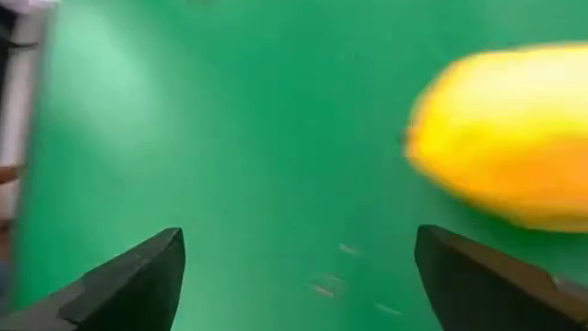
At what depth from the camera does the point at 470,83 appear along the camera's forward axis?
11.6 cm

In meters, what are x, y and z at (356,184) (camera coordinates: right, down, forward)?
(0.025, 0.008, 0.164)

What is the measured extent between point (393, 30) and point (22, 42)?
0.36 m

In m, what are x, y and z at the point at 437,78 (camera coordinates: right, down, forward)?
(0.057, -0.035, 0.163)

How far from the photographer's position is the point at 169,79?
241mm

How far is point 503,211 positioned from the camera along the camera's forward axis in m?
0.13

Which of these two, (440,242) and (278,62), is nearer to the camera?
(440,242)

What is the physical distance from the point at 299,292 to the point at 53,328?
118 mm

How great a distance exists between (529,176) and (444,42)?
0.08 meters

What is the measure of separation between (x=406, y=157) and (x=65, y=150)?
24.0 centimetres

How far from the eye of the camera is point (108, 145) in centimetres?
25.0

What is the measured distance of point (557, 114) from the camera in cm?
10.3

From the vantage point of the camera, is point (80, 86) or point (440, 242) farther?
point (80, 86)

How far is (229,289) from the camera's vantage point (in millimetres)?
175

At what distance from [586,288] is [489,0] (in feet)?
0.42

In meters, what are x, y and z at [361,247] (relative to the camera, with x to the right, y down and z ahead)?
(0.026, 0.032, 0.155)

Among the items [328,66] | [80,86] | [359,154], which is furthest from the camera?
[80,86]

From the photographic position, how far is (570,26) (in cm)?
14.8

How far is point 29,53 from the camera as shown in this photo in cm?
34.6

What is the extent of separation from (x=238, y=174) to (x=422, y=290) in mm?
98

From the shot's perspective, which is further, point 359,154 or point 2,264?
point 2,264

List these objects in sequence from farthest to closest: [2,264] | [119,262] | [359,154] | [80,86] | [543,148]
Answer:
[80,86], [2,264], [359,154], [543,148], [119,262]

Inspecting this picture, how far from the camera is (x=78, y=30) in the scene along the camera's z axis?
1.042ft
